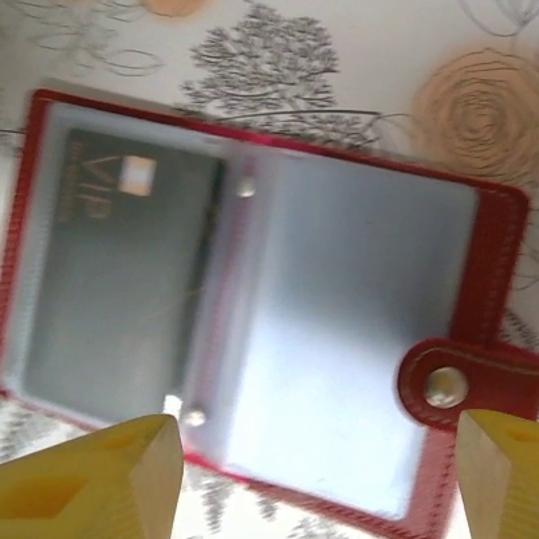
[request] Given the gripper's current pointing direction, how far ahead of the fingertips is the silver snap at (447, 388), in millimeters? A rough figure will do. Answer in a sentence.
[reply] Along the tool axis, the silver snap at (447, 388) sits beyond the tool tip by 30mm.
[request] Is the skewed VIP card at (130, 233) located on the left relative to the gripper in this image?
[reply] yep
[request] How far left/right must the TCP travel to sit in line with the card holder at (256, 287), in millimeters? A rough figure will do. Answer in a sentence.
[reply] The off-center distance of the card holder at (256, 287) from the gripper centerline is 18mm left.
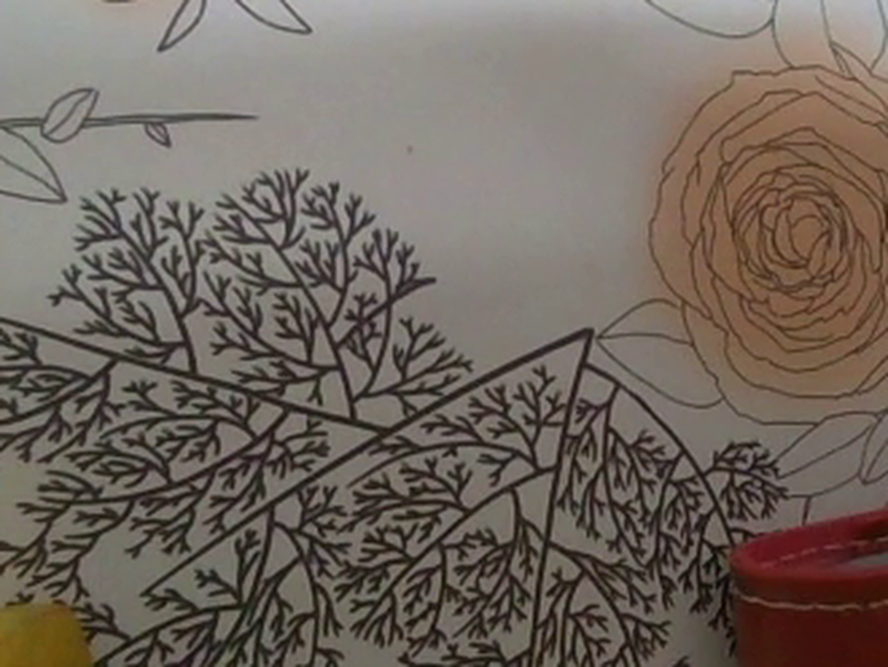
[request] Is the wallet at (878, 622) located on the left relative to the gripper in this image?
[reply] nope
